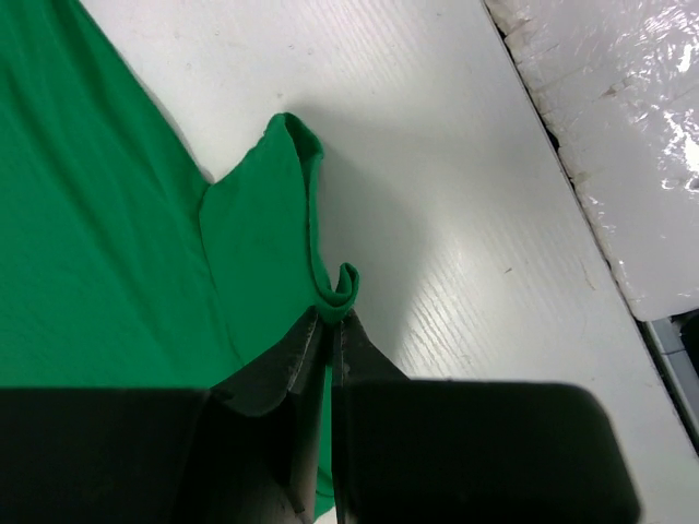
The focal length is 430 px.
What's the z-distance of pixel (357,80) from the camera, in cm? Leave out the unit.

21.2

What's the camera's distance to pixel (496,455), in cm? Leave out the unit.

3.1

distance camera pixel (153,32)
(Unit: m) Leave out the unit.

0.240

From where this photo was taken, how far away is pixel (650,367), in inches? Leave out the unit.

8.2

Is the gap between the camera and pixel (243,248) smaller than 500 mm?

Yes

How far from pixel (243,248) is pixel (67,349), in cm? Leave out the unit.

19.8

